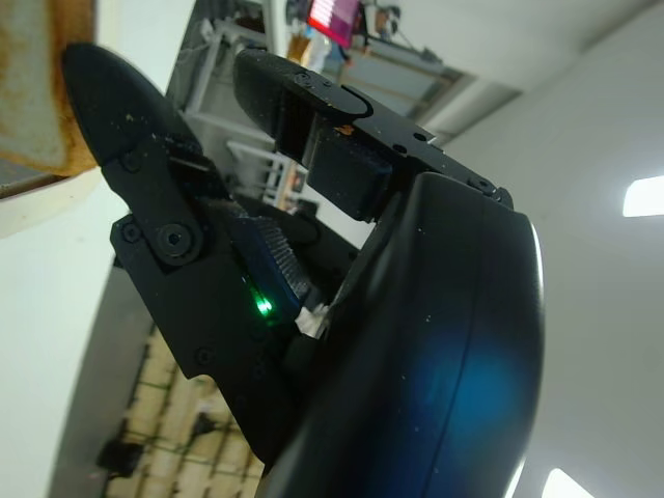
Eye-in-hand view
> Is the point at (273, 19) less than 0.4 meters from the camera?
No.
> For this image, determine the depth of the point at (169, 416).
2.02 meters.
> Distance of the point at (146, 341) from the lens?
2.10 meters.
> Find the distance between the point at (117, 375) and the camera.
1.86 meters.
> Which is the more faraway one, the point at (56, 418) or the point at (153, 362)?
The point at (153, 362).
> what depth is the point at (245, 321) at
0.07 meters.
